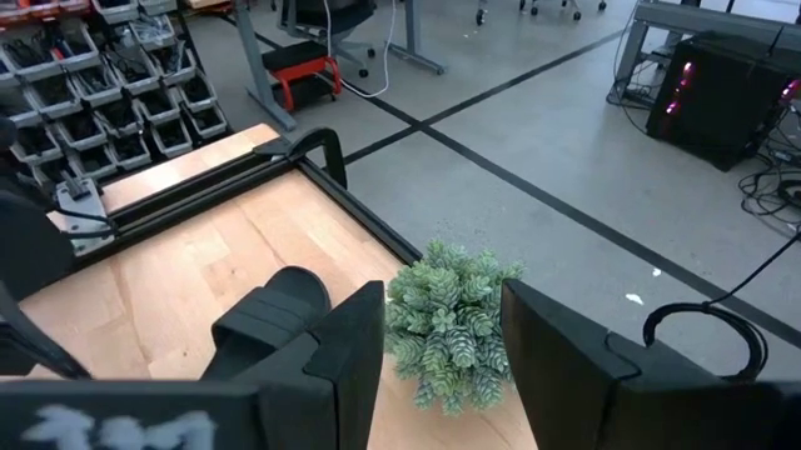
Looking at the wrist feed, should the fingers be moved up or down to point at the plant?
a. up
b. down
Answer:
b
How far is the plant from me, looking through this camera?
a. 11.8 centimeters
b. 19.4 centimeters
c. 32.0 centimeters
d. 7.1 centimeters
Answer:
c
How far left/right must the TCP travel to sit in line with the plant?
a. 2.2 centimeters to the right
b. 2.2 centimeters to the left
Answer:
a
